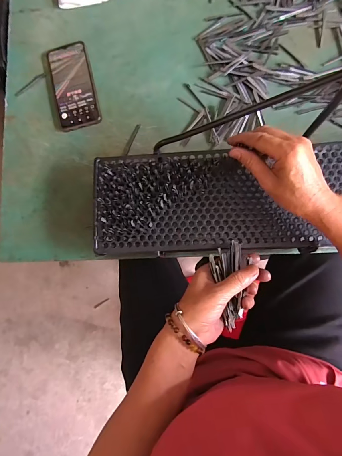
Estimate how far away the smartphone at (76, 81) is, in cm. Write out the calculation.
Edges: (63, 45), (81, 127)
Physical size parallel to the image plane ≈ 15.4 cm
Size in the image = √((81 − 63)² + (127 − 45)²) = 84 px
Focal length ≈ 280 px
Depth = focal length × physical size ÷ size in the image = 280 × 15.4 ÷ 84 = 51.3 cm
